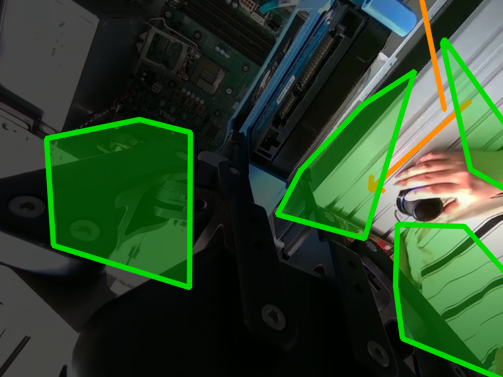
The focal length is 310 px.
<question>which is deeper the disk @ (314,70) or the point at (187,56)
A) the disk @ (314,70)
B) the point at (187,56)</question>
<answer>B)</answer>
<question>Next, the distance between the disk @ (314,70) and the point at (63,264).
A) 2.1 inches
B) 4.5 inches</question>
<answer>B)</answer>
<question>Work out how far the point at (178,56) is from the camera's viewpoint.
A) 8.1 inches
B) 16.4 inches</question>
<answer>B)</answer>
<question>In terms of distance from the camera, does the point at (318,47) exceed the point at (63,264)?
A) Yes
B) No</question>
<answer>A)</answer>
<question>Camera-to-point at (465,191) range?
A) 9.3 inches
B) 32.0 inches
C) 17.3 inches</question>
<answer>C)</answer>
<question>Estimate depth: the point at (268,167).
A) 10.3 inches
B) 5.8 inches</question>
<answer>B)</answer>
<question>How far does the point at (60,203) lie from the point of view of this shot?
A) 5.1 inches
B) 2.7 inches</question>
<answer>B)</answer>
